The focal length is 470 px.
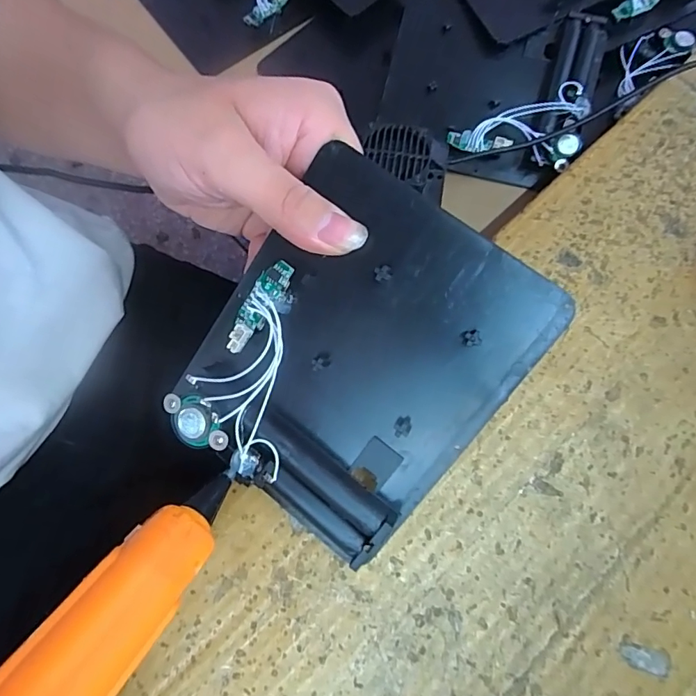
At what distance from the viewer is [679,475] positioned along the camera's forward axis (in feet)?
0.69

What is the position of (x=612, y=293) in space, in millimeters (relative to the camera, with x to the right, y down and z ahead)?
(131, -27, 237)

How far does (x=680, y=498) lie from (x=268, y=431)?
0.18 m

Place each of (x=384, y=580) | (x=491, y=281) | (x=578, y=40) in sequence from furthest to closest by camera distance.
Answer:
(x=578, y=40) > (x=384, y=580) > (x=491, y=281)

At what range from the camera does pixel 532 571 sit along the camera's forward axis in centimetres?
19.4

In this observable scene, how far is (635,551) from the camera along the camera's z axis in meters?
0.20

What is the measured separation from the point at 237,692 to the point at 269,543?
0.176 ft

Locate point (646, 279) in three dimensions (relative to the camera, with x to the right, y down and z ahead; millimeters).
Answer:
(150, -34, 240)

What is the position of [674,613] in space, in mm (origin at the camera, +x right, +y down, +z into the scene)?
(131, 107, 191)

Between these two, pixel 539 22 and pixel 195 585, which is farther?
pixel 539 22

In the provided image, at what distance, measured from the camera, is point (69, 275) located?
32.4 centimetres

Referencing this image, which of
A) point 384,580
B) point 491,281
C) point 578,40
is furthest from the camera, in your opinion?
point 578,40

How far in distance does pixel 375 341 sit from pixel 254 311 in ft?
0.16

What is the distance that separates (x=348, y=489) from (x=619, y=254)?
18.4cm

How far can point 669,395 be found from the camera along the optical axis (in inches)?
8.72

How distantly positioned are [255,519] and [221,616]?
0.126 ft

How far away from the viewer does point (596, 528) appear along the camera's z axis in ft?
0.66

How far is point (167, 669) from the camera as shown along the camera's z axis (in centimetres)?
17.9

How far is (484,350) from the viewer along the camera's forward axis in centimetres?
17.3

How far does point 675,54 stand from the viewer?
33.1 cm

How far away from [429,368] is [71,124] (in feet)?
0.68

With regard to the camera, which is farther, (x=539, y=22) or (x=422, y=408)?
(x=539, y=22)

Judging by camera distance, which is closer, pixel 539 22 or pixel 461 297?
pixel 461 297
